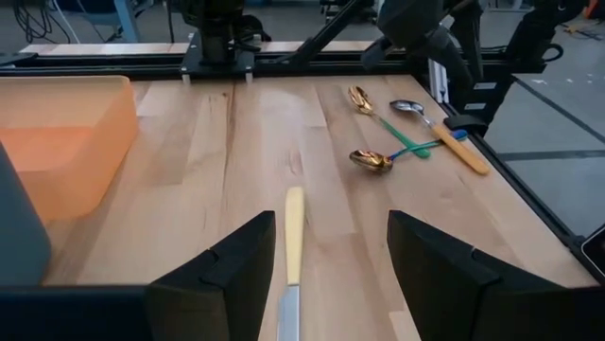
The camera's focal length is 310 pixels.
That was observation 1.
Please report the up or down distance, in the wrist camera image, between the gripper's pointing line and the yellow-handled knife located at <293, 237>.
9.6 cm down
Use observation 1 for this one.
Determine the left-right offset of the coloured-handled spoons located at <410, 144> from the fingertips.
12.9 cm to the right
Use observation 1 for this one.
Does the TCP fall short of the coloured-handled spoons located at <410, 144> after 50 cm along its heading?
No
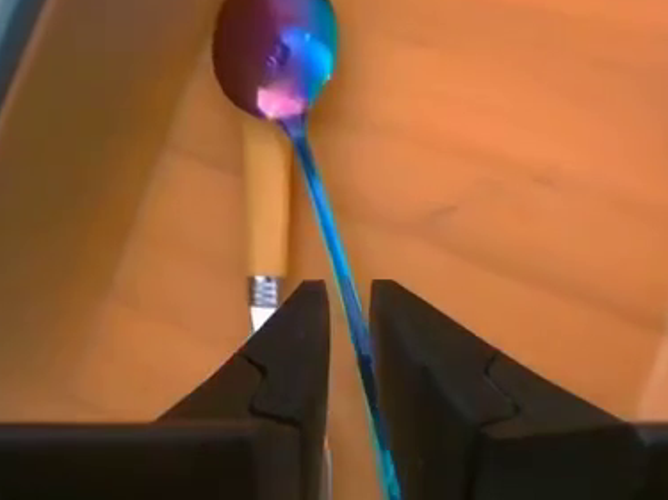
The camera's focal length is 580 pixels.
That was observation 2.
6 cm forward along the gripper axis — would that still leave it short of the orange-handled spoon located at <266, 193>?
Yes
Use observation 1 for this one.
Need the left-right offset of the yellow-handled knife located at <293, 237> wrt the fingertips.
2.1 cm to the left
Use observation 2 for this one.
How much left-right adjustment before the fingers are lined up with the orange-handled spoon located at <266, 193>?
2.2 cm to the left
